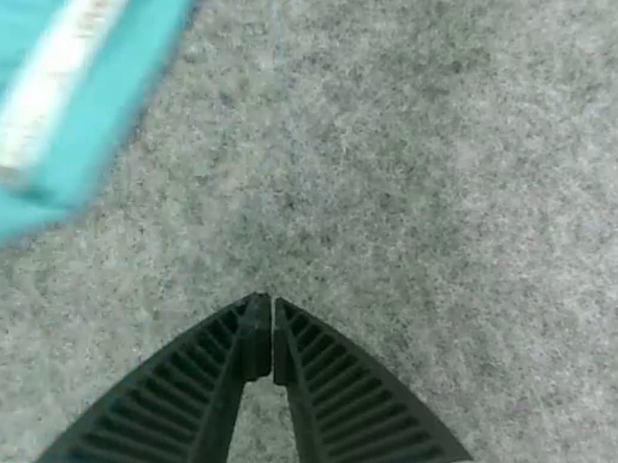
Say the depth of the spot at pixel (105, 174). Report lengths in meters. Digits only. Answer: 0.14
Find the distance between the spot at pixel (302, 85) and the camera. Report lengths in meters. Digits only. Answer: 0.14
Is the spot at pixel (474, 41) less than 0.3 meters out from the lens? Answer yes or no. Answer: Yes.
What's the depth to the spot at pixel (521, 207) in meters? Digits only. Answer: 0.14
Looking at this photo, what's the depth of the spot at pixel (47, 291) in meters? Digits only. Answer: 0.14
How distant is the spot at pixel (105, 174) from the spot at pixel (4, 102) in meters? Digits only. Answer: 0.03
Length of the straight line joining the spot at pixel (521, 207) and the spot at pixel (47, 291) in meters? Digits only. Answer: 0.12
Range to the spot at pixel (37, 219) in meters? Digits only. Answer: 0.14
